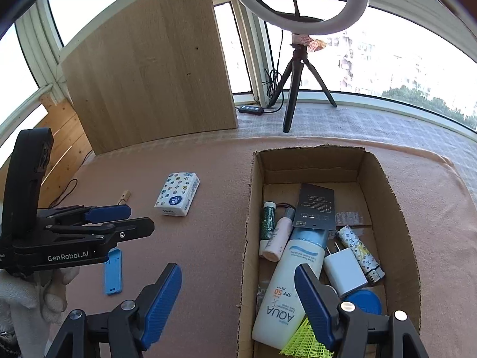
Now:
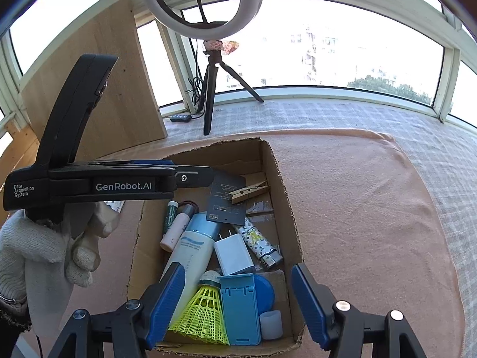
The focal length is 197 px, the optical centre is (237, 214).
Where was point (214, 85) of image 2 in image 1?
[298, 82]
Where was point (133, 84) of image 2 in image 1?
[207, 64]
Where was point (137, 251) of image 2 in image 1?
[246, 261]
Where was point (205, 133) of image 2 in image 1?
[285, 130]
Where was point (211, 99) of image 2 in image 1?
[295, 95]
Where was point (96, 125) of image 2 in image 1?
[153, 104]
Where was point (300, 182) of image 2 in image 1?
hidden
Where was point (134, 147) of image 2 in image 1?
[198, 134]
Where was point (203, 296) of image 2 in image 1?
hidden
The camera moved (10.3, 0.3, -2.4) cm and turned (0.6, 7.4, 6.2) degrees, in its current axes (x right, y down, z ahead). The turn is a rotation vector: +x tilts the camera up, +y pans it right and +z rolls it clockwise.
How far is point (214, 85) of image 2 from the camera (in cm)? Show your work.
Match in image 1: (298, 82)
Lens distortion: too large to triangulate
Depth ≈ 35.9 cm
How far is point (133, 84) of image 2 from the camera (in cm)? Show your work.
Match in image 1: (207, 64)
Lens distortion: too large to triangulate
Depth ≈ 33.5 cm
